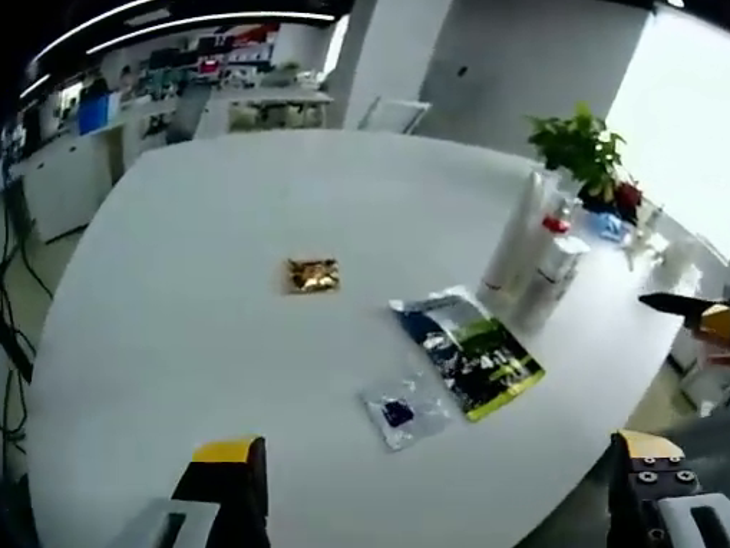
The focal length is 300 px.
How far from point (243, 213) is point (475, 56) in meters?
3.124

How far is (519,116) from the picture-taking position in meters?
2.218

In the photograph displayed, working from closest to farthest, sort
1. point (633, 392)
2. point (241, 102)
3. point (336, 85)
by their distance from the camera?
point (633, 392), point (241, 102), point (336, 85)

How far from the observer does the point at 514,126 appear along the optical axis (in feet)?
7.540

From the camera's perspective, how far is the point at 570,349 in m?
0.316

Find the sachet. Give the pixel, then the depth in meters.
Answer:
(466, 355), 0.288 meters

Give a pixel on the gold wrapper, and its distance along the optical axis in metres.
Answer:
(316,276), 0.363 metres

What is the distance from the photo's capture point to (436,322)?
1.056 feet

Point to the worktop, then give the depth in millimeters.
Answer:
(198, 314), 292 millimeters

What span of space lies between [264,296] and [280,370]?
10.0cm

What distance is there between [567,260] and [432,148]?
0.890m

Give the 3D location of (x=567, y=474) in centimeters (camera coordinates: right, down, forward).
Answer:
(17.5, 18.1, 18.4)

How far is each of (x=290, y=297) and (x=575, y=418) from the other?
33.7cm

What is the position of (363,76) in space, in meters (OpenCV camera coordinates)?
(-0.108, -1.745, 2.285)

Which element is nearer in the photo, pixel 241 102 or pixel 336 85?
pixel 241 102

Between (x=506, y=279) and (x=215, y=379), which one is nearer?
(x=215, y=379)

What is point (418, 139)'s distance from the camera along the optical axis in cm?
111.6

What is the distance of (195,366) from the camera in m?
0.244

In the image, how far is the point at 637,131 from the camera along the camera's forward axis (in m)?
1.371

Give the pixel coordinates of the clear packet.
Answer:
(400, 412)

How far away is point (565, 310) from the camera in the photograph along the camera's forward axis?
380 mm
